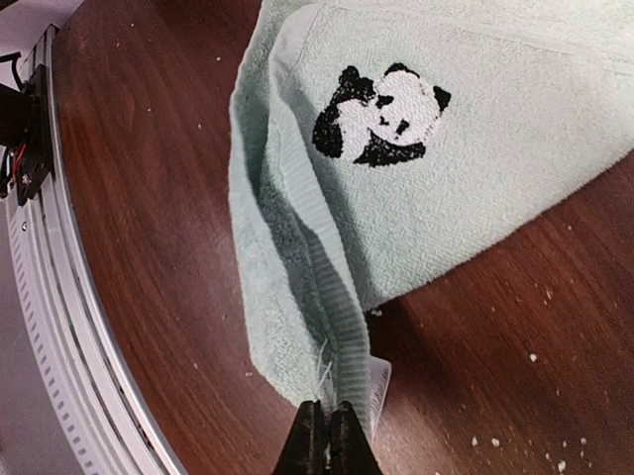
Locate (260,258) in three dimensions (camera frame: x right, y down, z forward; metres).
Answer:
(-0.025, 0.009, 0.134)

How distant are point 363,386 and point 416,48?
0.147 metres

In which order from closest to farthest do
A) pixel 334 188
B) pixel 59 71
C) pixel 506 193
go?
pixel 506 193, pixel 334 188, pixel 59 71

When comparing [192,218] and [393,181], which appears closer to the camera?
[393,181]

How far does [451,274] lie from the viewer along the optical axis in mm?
132

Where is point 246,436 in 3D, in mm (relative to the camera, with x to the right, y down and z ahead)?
(-40, 106, 151)

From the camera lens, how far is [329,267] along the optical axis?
0.129 meters

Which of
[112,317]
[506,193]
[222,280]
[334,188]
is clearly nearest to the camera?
[506,193]

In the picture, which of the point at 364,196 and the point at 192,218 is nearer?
the point at 364,196

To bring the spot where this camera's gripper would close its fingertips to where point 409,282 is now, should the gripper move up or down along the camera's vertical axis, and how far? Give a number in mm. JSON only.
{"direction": "up", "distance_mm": 36}

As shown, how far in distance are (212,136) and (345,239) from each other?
0.103 metres

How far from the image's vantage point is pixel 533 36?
122 millimetres

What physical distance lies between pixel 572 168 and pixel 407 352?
0.104 meters

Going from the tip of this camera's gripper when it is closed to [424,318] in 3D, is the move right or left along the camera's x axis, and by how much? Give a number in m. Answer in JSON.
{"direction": "right", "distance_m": 0.041}

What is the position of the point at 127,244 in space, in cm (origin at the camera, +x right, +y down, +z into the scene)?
(-12.5, 0.6, 19.1)

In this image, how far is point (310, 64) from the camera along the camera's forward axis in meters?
0.150

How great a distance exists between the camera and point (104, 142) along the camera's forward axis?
21.5 centimetres

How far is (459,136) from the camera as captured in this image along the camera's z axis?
12.6 centimetres

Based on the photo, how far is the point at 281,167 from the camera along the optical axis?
13.8 centimetres

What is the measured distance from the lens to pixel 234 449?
0.152 m

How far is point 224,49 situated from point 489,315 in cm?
21.1

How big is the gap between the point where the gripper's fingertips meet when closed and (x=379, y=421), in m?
0.055

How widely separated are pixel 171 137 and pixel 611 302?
25.3 centimetres

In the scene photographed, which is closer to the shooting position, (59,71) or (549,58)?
(549,58)

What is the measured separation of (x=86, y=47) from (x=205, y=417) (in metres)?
0.368

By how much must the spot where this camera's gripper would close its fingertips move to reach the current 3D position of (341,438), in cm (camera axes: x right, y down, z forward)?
(0.3, -0.6, -2.2)

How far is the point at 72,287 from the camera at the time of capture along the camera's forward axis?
20.7 centimetres
